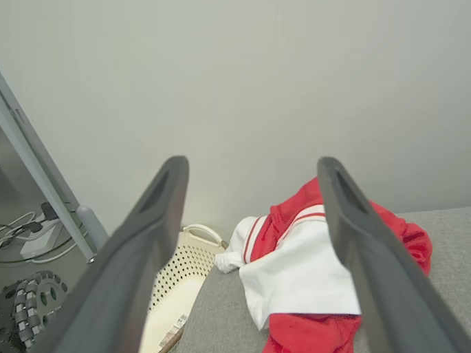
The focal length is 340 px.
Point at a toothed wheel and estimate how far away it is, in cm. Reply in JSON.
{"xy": [40, 294], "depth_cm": 69.3}
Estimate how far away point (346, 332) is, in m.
0.262
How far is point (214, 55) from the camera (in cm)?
58.5
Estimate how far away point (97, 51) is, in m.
0.613
